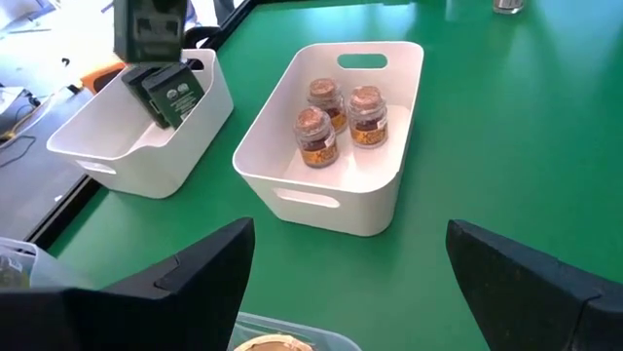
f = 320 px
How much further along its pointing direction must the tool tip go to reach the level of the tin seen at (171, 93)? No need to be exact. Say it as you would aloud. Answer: thirty-one centimetres
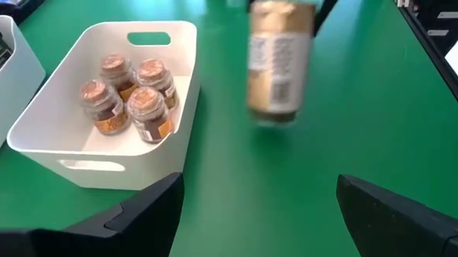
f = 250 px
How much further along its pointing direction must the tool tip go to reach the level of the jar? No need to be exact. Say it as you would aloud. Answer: thirteen centimetres
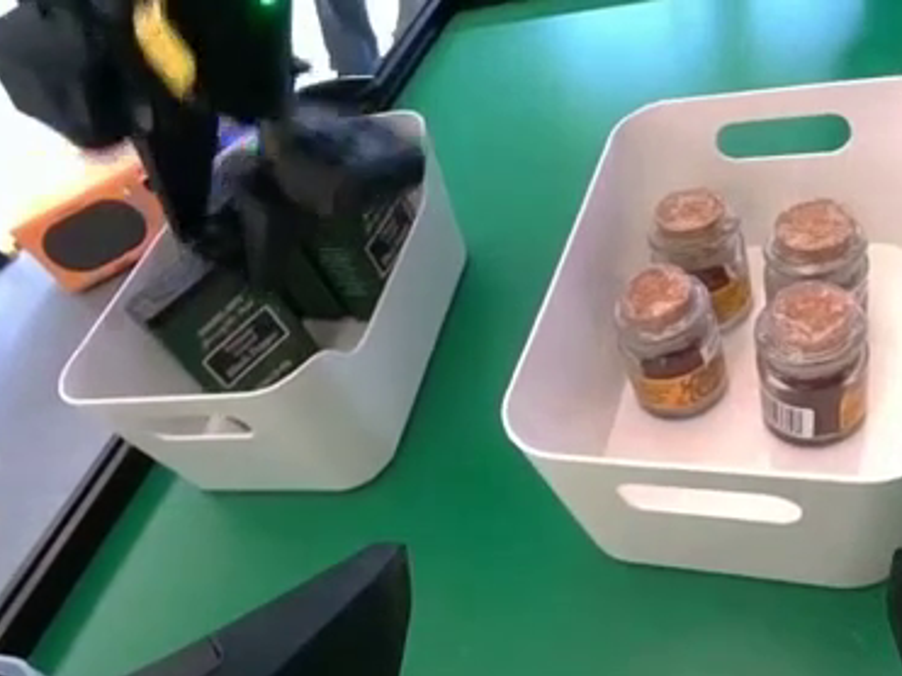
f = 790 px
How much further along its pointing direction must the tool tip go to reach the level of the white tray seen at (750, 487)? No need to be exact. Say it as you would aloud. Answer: twelve centimetres
